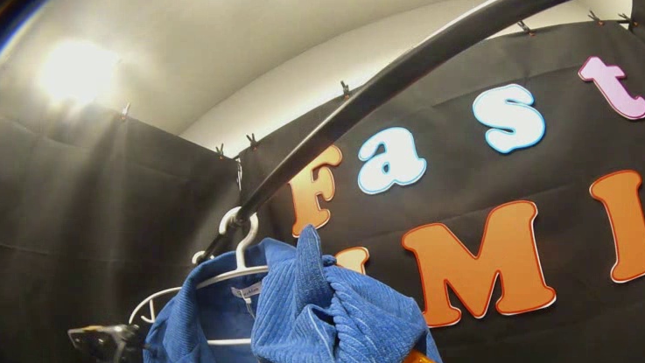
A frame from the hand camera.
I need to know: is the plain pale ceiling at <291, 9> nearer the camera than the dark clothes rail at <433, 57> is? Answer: no
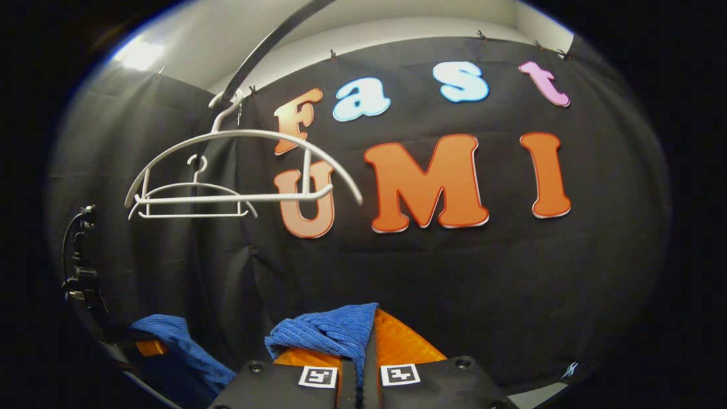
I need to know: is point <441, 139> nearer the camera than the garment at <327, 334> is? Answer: no
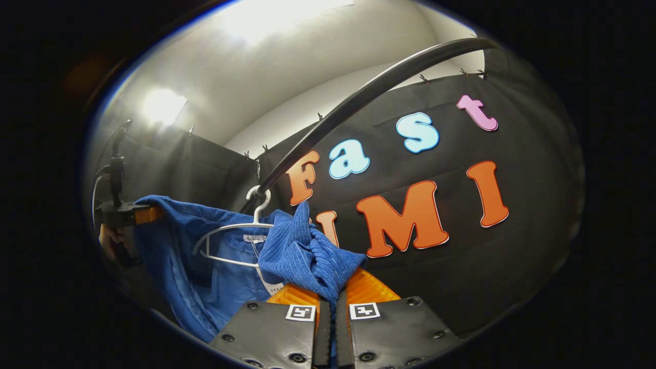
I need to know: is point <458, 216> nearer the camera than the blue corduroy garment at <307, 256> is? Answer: no
